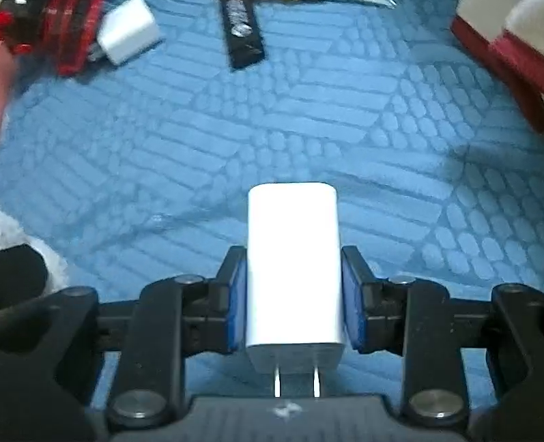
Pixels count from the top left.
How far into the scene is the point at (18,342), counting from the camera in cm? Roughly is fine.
8 centimeters

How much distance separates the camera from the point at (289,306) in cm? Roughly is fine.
13 centimeters

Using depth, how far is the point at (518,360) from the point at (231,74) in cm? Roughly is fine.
28 centimeters

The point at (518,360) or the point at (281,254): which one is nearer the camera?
the point at (518,360)

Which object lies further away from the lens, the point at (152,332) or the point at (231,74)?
the point at (231,74)

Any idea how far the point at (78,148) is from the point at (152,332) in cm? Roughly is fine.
27 centimeters

